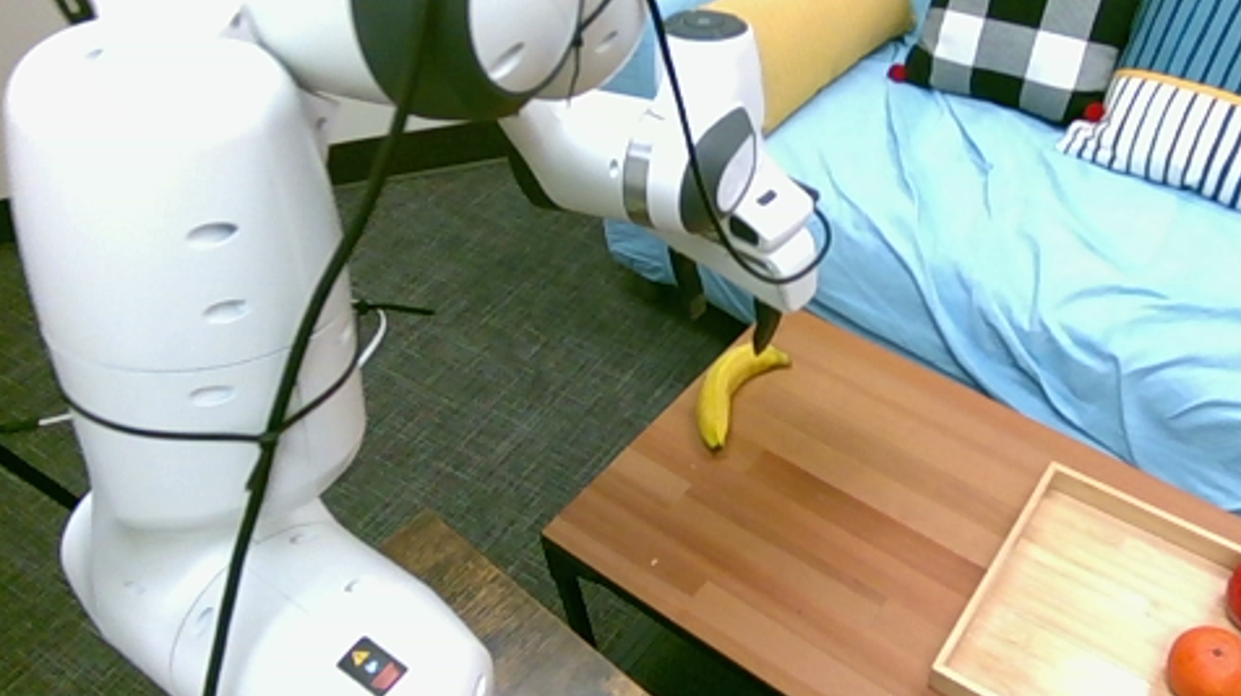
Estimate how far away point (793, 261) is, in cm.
90.6
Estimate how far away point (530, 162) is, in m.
0.793
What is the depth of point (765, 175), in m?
0.901
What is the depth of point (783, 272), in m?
0.907
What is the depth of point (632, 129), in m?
0.774
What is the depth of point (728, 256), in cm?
96.0
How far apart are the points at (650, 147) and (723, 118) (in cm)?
6.1
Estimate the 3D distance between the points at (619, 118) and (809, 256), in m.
0.221
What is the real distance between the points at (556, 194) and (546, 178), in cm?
1.6
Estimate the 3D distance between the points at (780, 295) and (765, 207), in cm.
9.1
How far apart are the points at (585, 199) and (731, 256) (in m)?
0.188
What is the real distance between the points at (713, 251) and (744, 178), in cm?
16.2
